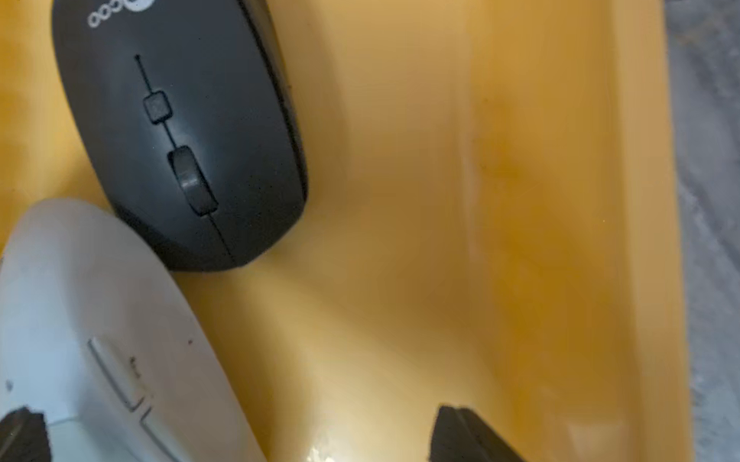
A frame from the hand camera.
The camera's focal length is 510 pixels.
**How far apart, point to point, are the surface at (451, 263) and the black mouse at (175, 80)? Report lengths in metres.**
0.085

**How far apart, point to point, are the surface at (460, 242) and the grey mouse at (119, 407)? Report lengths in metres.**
0.091

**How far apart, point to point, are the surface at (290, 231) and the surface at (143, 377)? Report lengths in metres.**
0.054

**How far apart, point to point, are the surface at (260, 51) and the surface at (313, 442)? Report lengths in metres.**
0.103

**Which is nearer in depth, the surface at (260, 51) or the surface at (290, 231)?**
surface at (260, 51)

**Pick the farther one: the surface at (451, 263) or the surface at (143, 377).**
surface at (451, 263)

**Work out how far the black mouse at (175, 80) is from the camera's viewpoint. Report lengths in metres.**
0.122

